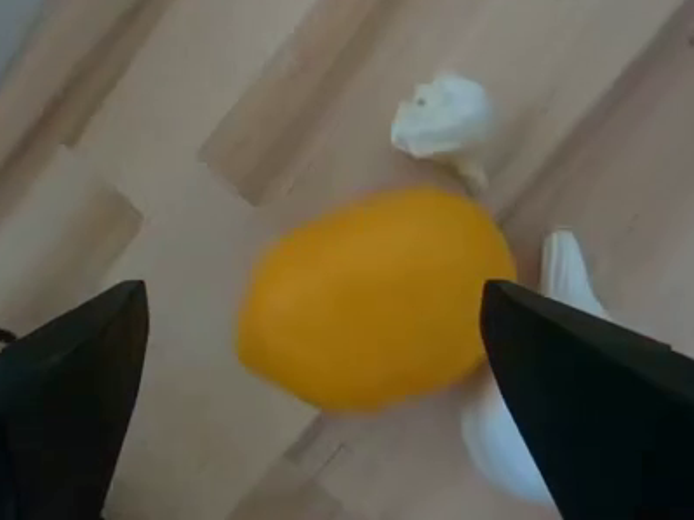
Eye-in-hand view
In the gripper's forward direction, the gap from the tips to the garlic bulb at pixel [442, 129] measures 6.3 centimetres.
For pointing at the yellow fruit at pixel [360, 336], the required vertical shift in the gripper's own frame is down.
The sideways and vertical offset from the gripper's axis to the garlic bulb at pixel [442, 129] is 3.9 centimetres to the right and 2.3 centimetres up.
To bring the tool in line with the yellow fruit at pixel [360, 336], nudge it right.
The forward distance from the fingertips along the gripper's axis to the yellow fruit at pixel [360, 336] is 3.0 centimetres.
